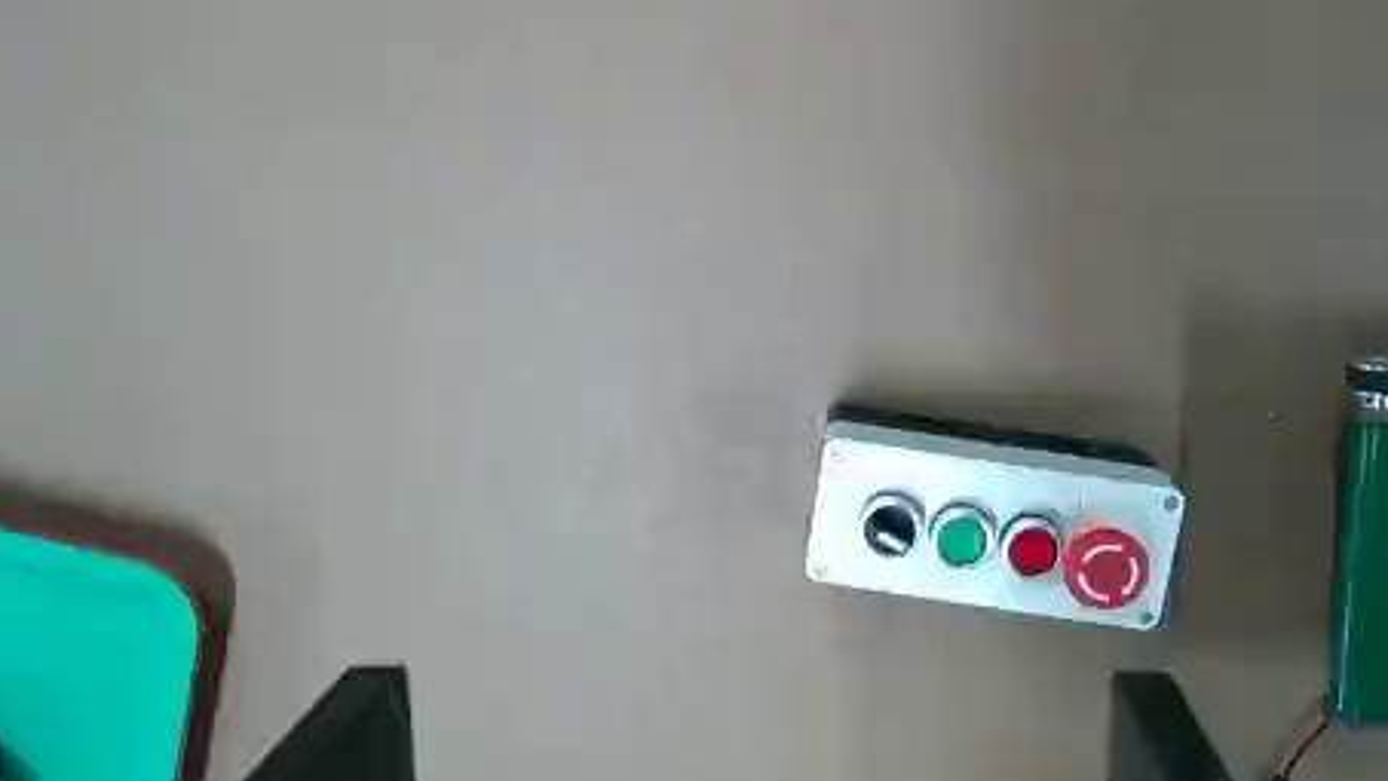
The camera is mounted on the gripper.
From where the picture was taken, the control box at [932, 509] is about 22 inches away.
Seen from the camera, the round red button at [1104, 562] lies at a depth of 21 inches.
